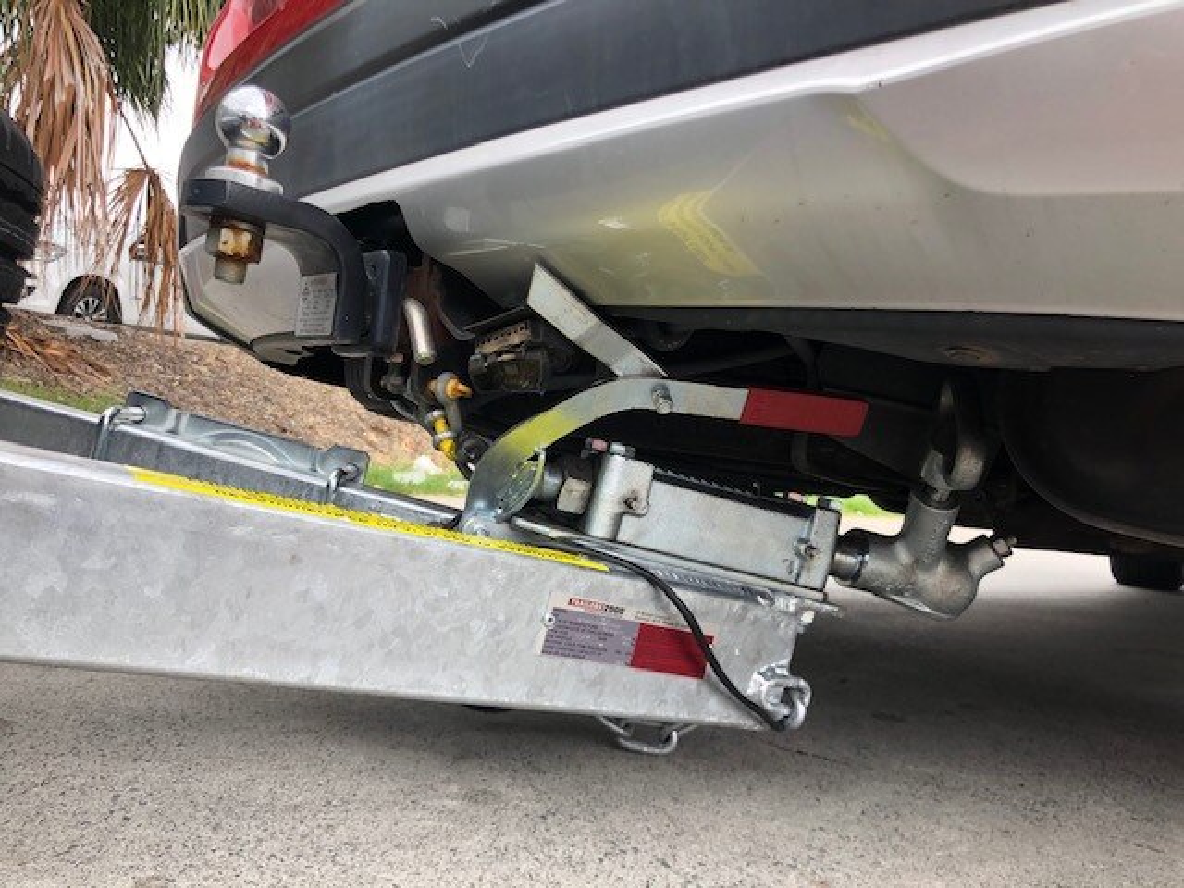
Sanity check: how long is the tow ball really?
~125 mm
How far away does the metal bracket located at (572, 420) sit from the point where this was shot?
~1080 mm
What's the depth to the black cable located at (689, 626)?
~1035 mm
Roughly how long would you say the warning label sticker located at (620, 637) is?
~105 mm
